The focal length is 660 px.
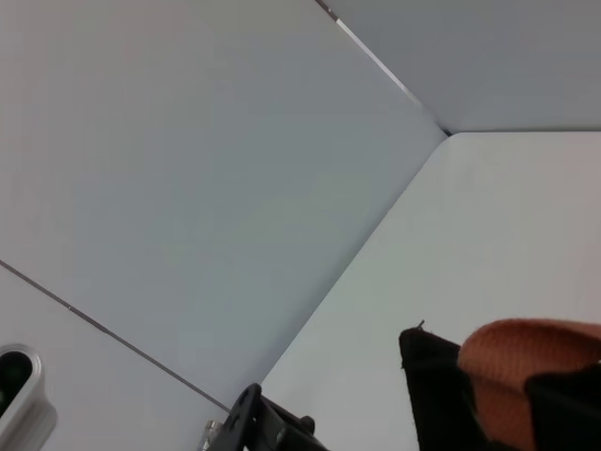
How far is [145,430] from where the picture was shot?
0.707 m

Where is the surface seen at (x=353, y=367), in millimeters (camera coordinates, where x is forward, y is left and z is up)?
(621, -49, -133)

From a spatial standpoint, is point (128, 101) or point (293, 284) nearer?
point (128, 101)

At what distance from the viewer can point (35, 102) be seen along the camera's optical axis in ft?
2.019

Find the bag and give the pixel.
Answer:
(432, 401)

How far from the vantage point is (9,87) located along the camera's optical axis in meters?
0.605

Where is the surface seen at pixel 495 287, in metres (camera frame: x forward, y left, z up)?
(0.538, -0.157, -0.050)

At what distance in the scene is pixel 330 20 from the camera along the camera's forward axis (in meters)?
0.705

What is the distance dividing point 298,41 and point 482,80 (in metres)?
0.194

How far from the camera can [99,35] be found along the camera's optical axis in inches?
24.62

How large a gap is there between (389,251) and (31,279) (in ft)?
1.177

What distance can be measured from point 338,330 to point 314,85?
260 millimetres

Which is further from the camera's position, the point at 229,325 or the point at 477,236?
the point at 229,325

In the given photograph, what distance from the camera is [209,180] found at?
2.255 feet

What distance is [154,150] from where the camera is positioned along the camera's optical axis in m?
0.662

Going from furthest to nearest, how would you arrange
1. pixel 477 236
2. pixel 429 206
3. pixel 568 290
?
pixel 429 206
pixel 477 236
pixel 568 290

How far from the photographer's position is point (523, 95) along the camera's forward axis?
603mm

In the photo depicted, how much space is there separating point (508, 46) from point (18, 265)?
1.591 feet
